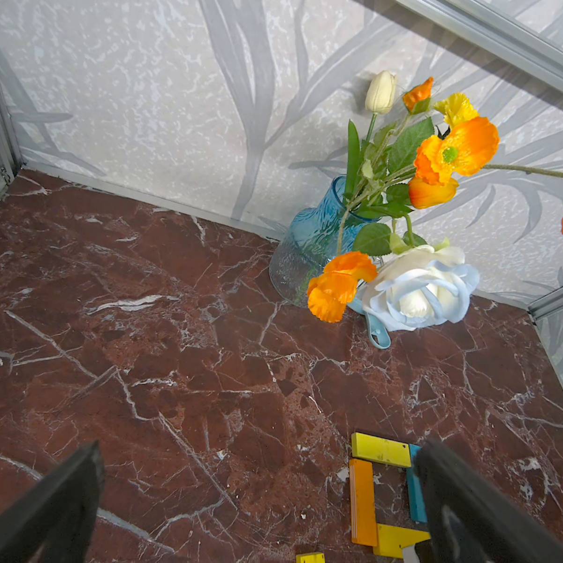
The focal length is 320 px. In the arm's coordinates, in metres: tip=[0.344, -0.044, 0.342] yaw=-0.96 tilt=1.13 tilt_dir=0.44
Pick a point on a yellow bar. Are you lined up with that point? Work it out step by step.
Yellow bar: pixel (379, 450)
Spot straight below the gripper: (160, 507)
Offset right in the image ≈ 0.293 m
Offset up in the image ≈ 0.065 m
Image right, in the arm's axes = (cos(yaw), sin(yaw)) = (cos(-0.96), sin(-0.96)) = (0.574, -0.819)
Image up, in the arm's axes = (-sin(yaw), cos(yaw)) = (0.819, 0.574)
Move = offset right * image right + offset up * image up = 0.293 * (0.574, -0.819) + 0.065 * (0.819, 0.574) = (0.221, -0.203) m
New position = tip + move = (0.344, -0.044) + (0.221, -0.203) = (0.565, -0.247) m
Length of the move = sqrt(0.221^2 + (-0.203)^2) = 0.300 m
Lined up (within 0.02 m)? 0.300 >= 0.02, so no
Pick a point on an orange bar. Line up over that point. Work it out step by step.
Orange bar: pixel (363, 528)
Spot straight below the gripper: (160, 507)
Offset right in the image ≈ 0.248 m
Offset up in the image ≈ -0.020 m
Image right, in the arm's axes = (cos(yaw), sin(yaw)) = (cos(-0.96), sin(-0.96)) = (0.574, -0.819)
Image up, in the arm's axes = (-sin(yaw), cos(yaw)) = (0.819, 0.574)
Move = offset right * image right + offset up * image up = 0.248 * (0.574, -0.819) + (-0.020) * (0.819, 0.574) = (0.126, -0.215) m
New position = tip + move = (0.344, -0.044) + (0.126, -0.215) = (0.470, -0.259) m
Length of the move = sqrt(0.126^2 + (-0.215)^2) = 0.249 m
Lined up to begin with (within 0.02 m)? 0.249 >= 0.02, so no
